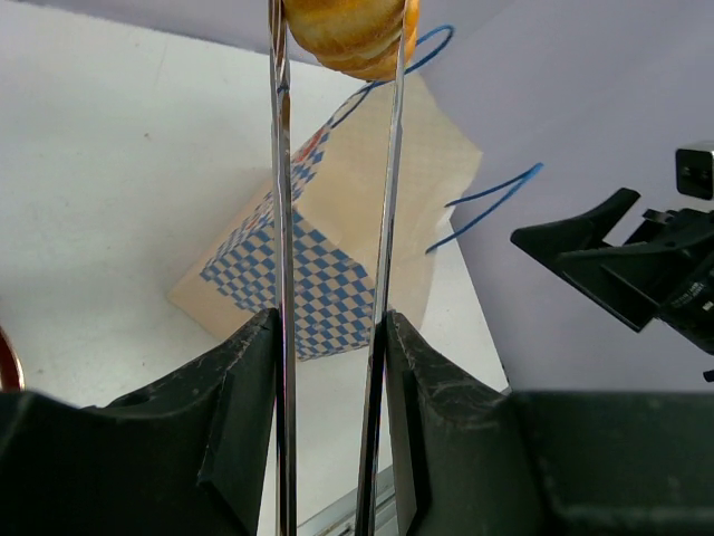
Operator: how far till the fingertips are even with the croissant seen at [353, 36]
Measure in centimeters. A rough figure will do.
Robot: 11 cm from the fingertips.
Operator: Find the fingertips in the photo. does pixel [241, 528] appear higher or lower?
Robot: In the photo, pixel [241, 528] appears lower than the fingertips.
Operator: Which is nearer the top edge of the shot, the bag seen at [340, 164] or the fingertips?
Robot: The bag seen at [340, 164] is closer to the top edge than the fingertips.
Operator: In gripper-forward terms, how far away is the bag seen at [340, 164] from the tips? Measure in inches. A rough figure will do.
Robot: 9 in in the pointing direction.
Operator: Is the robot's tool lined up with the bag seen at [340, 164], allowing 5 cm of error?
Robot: no
